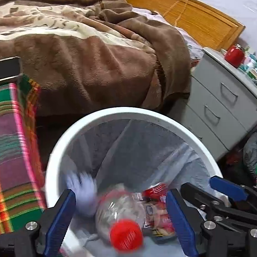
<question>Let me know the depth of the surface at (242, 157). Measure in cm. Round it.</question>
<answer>47 cm</answer>
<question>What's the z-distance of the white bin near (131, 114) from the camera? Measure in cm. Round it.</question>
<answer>26 cm</answer>
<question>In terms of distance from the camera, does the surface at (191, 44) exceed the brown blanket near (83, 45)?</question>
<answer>yep</answer>
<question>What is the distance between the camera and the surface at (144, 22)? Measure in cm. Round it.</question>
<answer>73 cm</answer>
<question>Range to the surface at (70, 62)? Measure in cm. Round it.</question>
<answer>47 cm</answer>
